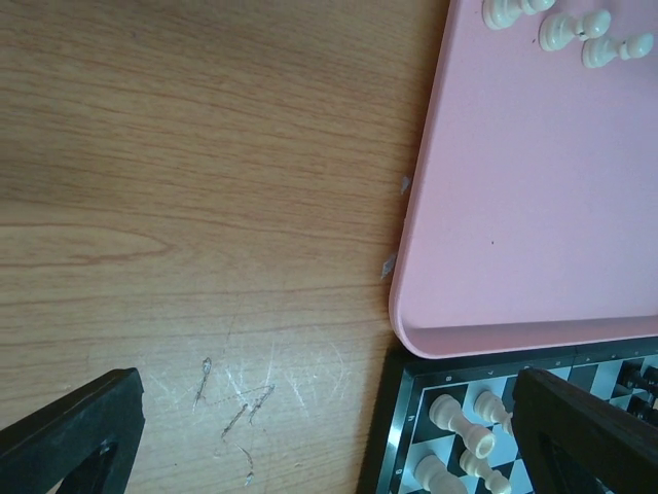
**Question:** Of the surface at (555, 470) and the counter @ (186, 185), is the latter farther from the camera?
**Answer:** Yes

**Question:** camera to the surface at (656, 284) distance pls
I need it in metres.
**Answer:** ~0.312 metres

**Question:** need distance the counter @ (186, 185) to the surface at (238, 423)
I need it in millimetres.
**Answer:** ~106 millimetres

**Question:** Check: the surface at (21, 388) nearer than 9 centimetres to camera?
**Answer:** No

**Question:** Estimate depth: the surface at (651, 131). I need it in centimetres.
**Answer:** ~25.5 centimetres

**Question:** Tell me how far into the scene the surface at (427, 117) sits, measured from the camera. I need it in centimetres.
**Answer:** ~17.4 centimetres

